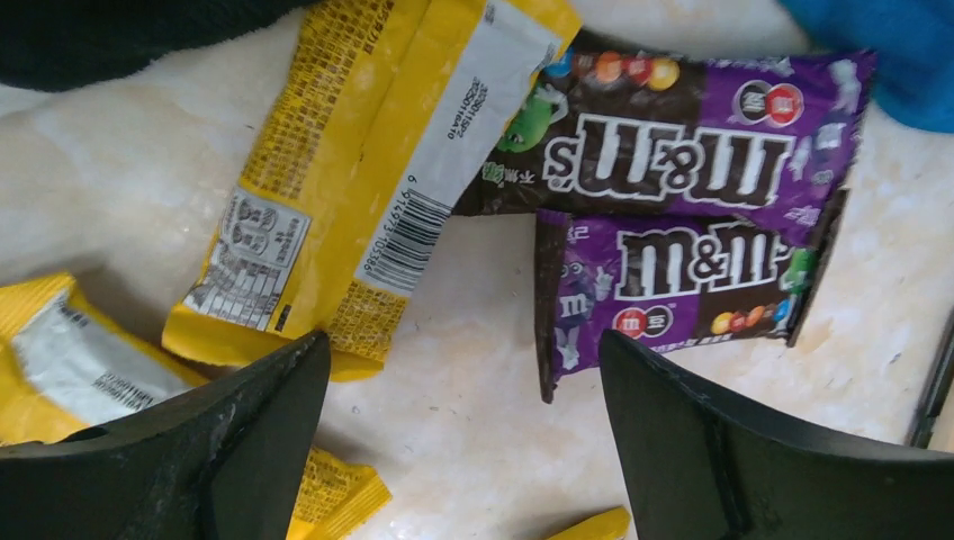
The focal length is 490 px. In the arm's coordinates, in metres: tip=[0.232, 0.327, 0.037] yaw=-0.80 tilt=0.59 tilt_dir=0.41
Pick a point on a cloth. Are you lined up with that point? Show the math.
Cloth: pixel (896, 27)
Going straight down, the gripper lands at: (450, 312)
Error right in the picture ≈ 0.117 m
Error up in the picture ≈ 0.090 m
Picture right, in the arm's axes = (cos(yaw), sin(yaw)) = (cos(-0.80), sin(-0.80)) = (0.697, -0.717)
Picture up, in the arm's axes = (-sin(yaw), cos(yaw)) = (0.717, 0.697)
Move = error right * picture right + error up * picture up = 0.117 * (0.697, -0.717) + 0.090 * (0.717, 0.697) = (0.146, -0.021) m
Target = tip + move = (0.232, 0.327) + (0.146, -0.021) = (0.378, 0.306) m
Distance to move = sqrt(0.146^2 + (-0.021)^2) = 0.148 m
Lined up (within 0.02 m)? 0.148 >= 0.02, so no
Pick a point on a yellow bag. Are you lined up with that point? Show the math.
Yellow bag: pixel (415, 70)
Going straight down, the gripper lands at: (450, 312)
Error right in the picture ≈ -0.015 m
Error up in the picture ≈ 0.075 m
Picture right, in the arm's axes = (cos(yaw), sin(yaw)) = (cos(-0.80), sin(-0.80)) = (0.697, -0.717)
Picture up, in the arm's axes = (-sin(yaw), cos(yaw)) = (0.717, 0.697)
Move = error right * picture right + error up * picture up = -0.015 * (0.697, -0.717) + 0.075 * (0.717, 0.697) = (0.043, 0.063) m
Target = tip + move = (0.232, 0.327) + (0.043, 0.063) = (0.275, 0.390) m
Distance to move = sqrt(0.043^2 + 0.063^2) = 0.076 m
Lined up (within 0.02 m)? 0.076 >= 0.02, so no
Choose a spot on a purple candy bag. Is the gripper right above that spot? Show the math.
Purple candy bag: pixel (647, 134)
Going straight down, the gripper lands at: (450, 312)
Error right in the picture ≈ 0.052 m
Error up in the picture ≈ 0.061 m
Picture right, in the arm's axes = (cos(yaw), sin(yaw)) = (cos(-0.80), sin(-0.80)) = (0.697, -0.717)
Picture up, in the arm's axes = (-sin(yaw), cos(yaw)) = (0.717, 0.697)
Move = error right * picture right + error up * picture up = 0.052 * (0.697, -0.717) + 0.061 * (0.717, 0.697) = (0.080, 0.005) m
Target = tip + move = (0.232, 0.327) + (0.080, 0.005) = (0.312, 0.332) m
Distance to move = sqrt(0.080^2 + 0.005^2) = 0.080 m
Lined up (within 0.02 m)? 0.080 >= 0.02, so no
